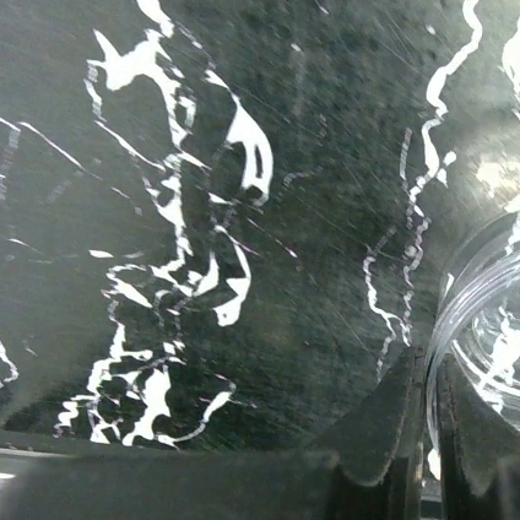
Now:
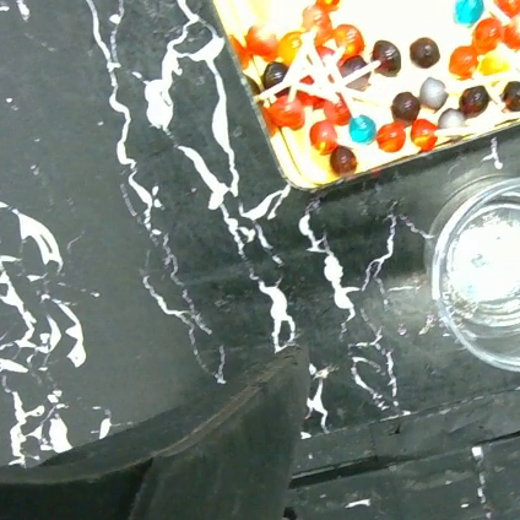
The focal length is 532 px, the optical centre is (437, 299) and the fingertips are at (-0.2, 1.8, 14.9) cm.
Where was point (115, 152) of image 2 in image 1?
[428, 82]
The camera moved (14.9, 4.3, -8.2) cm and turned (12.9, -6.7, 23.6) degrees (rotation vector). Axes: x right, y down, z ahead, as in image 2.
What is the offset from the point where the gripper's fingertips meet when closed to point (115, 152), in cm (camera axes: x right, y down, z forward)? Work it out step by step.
Match in image 1: (428, 82)
Lens distortion: small
Corrected for the turn = (428, 82) rotated by (-12.9, 6.7, -23.6) degrees = (430, 217)
Parallax in x = 430 - 115 = 315 px
Pixels from centre = 430 - 437 = -7 px
Depth = (focal length * move right - pixels from centre * move ahead) / parallax = (532 * 14.9 - (-7) * (-8.2)) / 315 = (7926.8 - 57.4) / 315 = 7869.4 / 315 = 25.0 cm
Right of the camera ~ -15.3 cm
Down from the camera ~ -7.0 cm
Offset = (right, down, depth) - fingertips = (-15.3, -7.0, 25.0) - (-0.2, 1.8, 14.9) = (-15.1, -8.8, 10.1) cm
If I closed now, would that point be between the fingertips? no
